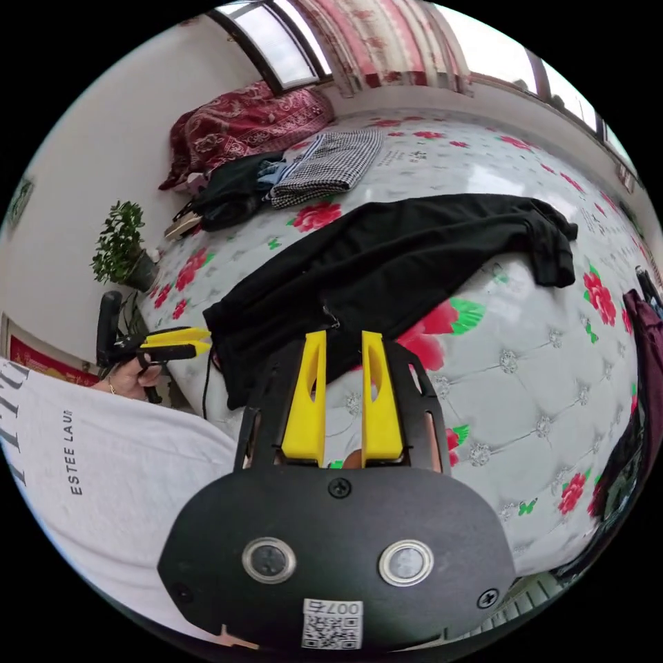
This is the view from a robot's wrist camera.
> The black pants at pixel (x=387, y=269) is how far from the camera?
about 29.7 cm
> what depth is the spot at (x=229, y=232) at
about 58.6 cm
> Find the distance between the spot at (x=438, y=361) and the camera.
about 24.3 cm
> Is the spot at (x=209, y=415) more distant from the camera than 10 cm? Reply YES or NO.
YES
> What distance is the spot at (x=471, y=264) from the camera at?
about 26.1 cm
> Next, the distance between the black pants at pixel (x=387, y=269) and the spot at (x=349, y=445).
about 27.3 cm
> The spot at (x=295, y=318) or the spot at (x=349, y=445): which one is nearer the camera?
the spot at (x=349, y=445)
